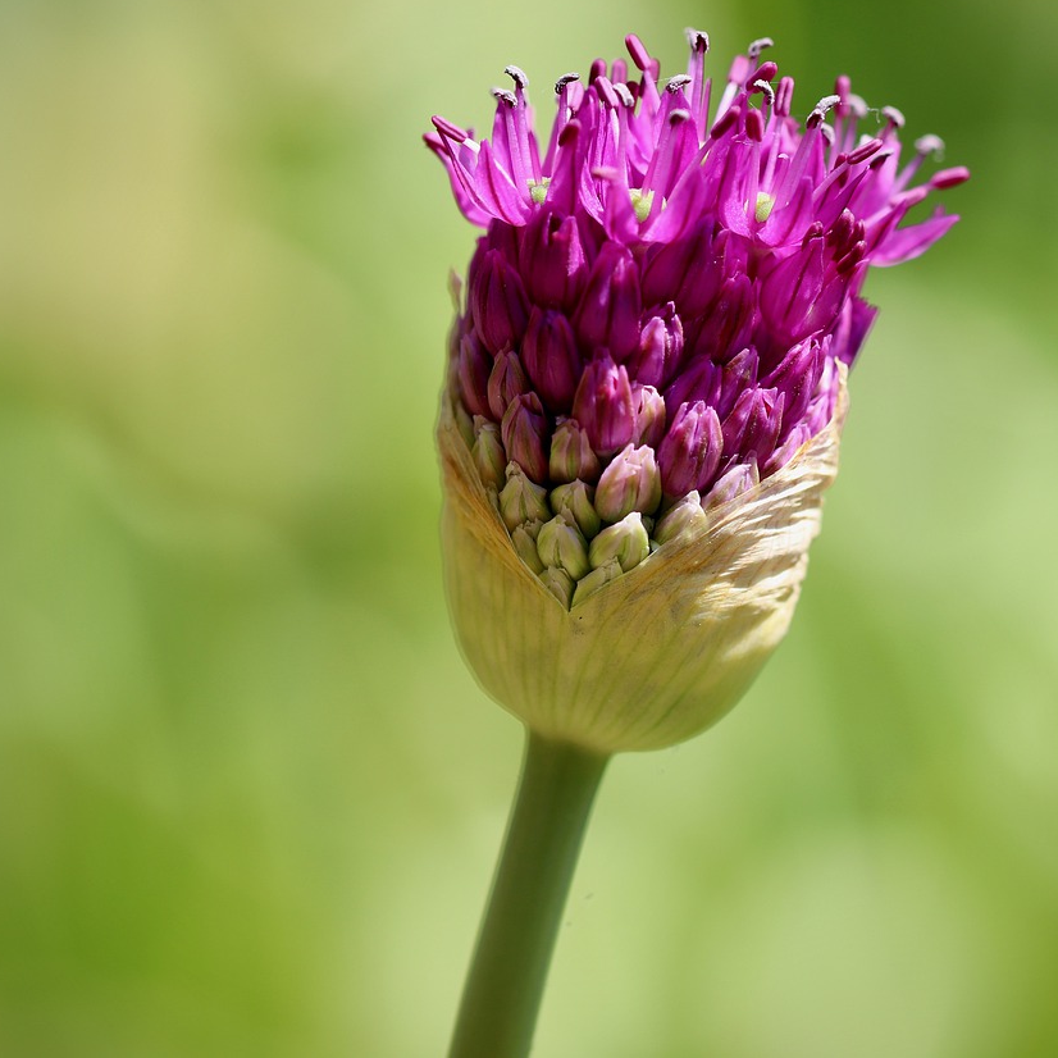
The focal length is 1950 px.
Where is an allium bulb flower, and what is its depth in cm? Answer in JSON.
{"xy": [657, 375], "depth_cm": 14.0}
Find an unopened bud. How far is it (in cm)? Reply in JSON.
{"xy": [605, 404], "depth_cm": 13.8}
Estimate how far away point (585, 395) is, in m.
0.139
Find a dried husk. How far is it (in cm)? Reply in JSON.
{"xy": [641, 615], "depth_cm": 14.5}
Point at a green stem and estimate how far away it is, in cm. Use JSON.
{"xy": [527, 901], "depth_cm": 15.2}
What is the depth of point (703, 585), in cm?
14.5
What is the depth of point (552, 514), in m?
0.144
